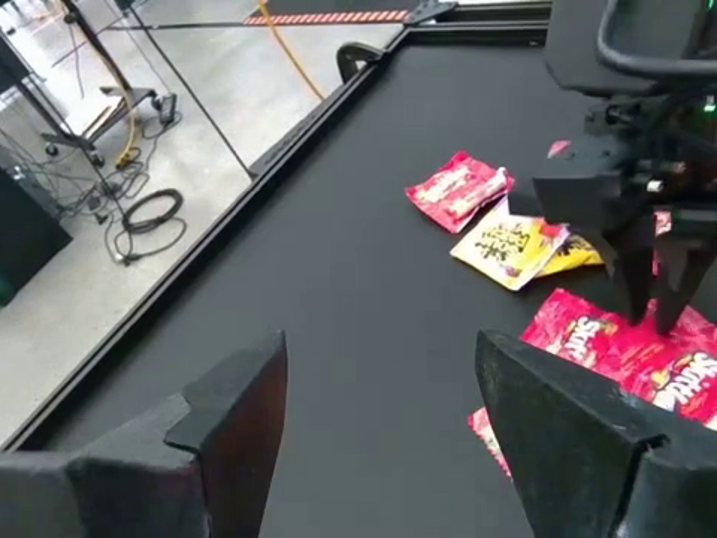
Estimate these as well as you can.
How much depth separates the spot at pixel (523, 481) from the spot at pixel (39, 323)?
The gap is 1.82 m.
Give me the direct distance from the spot at pixel (523, 481) to the spot at pixel (177, 100).
Close to 3.17 m.
How much more remote from the camera is the spot at pixel (177, 100) than the spot at pixel (542, 419)?
2.78 m farther.
What's the 3D distance the spot at pixel (247, 133) to the spot at pixel (9, 302)?
Roughly 1.34 m.
Can you tell how far the spot at pixel (396, 224) is from the camera?
0.47 m.
What is the direct line distance between the spot at pixel (542, 419) and the spot at pixel (396, 224)?
They're about 0.40 m apart.
I'd like the distance from the camera to the spot at pixel (247, 133).
The camera is 2.39 m from the spot at pixel (247, 133).
